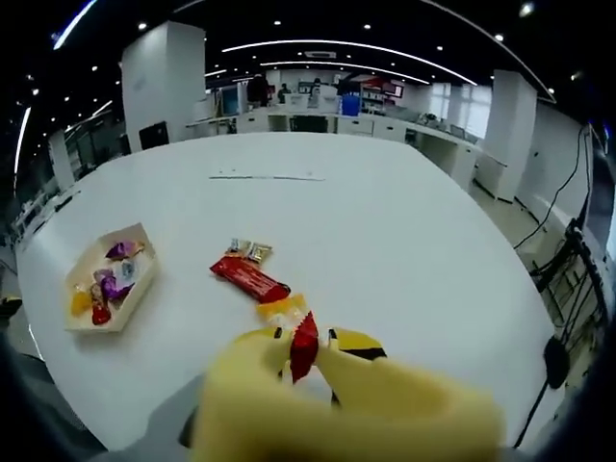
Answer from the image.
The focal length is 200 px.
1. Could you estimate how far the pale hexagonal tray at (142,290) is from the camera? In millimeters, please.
182 millimeters
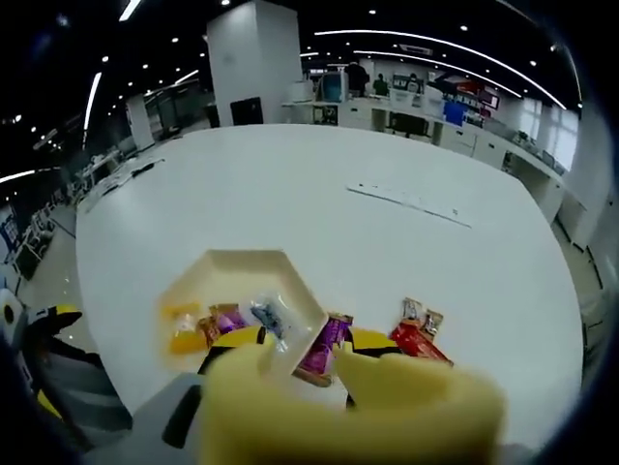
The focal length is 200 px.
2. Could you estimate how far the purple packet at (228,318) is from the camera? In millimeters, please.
202 millimeters
